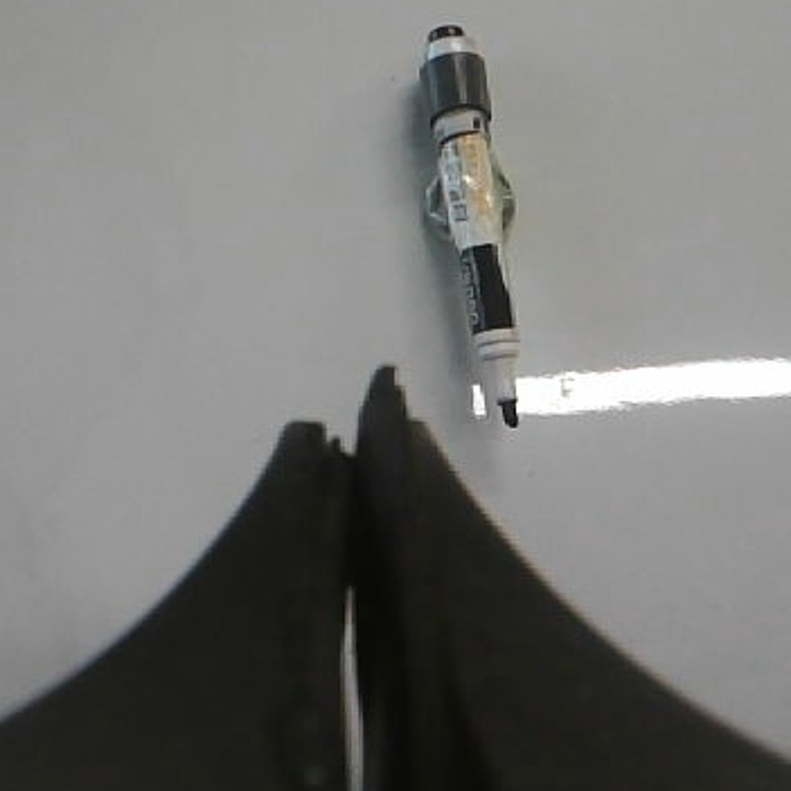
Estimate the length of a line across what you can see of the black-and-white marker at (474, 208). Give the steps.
Actual span ≈ 13.4 cm
Endpoints: (446, 28), (508, 424)
Span in pixels = √((508 − 446)² + (424 − 28)²) = 401 px
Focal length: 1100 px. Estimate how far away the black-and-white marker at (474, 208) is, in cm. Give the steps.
Distance = focal length × actual span / span in pixels = 1100 × 13.4 / 401 = 36.8 cm
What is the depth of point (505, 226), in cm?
38.1
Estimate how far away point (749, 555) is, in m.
0.354
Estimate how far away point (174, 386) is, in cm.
37.5
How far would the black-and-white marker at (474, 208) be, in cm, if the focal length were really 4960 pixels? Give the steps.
Distance = focal length × actual span / span in pixels = 4960 × 13.4 / 401 = 165.7 cm
